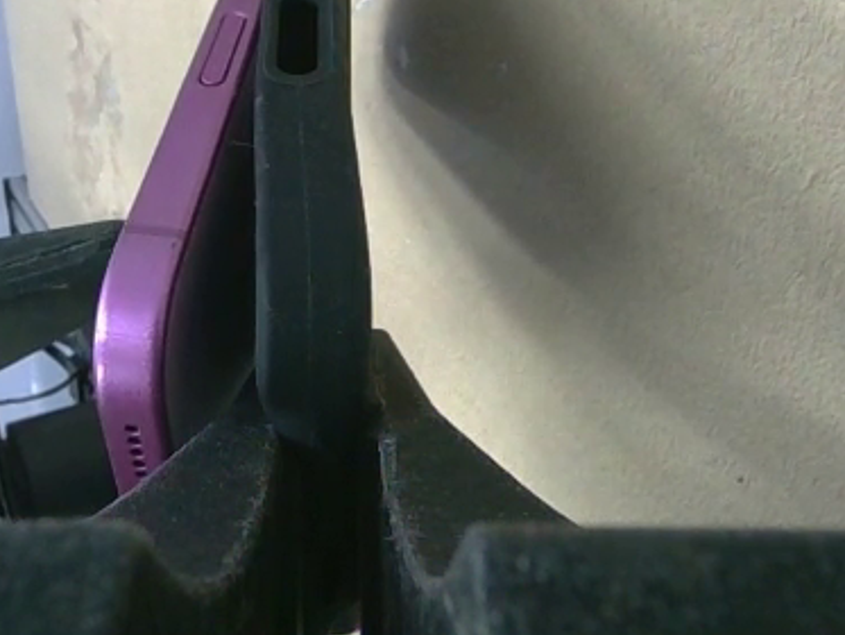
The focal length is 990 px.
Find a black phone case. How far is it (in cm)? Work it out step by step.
Pixel: (313, 243)
Endpoints: (254, 125), (352, 124)
Size in pixels = √((352 - 254)² + (125 - 124)²) = 98 px
Actual size ≈ 1.2 cm
Distance = focal length × actual size / size in pixels = 990 × 1.2 / 98 = 12.1 cm
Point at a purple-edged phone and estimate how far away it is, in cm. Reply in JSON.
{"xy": [180, 280], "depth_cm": 13.5}
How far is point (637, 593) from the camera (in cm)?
3.3
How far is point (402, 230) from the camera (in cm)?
25.6
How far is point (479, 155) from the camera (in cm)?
21.9
